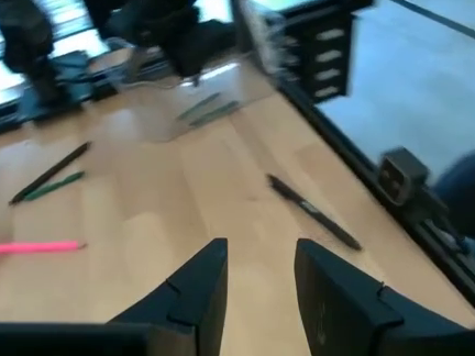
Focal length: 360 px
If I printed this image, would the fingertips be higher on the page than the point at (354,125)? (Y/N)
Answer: N
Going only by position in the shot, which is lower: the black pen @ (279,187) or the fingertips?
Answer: the fingertips
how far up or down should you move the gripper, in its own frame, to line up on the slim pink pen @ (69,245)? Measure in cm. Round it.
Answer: down 15 centimetres
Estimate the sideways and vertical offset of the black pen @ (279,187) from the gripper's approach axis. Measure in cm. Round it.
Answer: right 5 centimetres, down 8 centimetres
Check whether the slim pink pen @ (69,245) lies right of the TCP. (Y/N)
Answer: N
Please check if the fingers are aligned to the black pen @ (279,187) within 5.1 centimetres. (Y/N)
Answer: N
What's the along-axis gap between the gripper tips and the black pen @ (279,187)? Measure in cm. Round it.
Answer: 32 centimetres
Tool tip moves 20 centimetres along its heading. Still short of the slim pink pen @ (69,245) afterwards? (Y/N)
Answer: Y
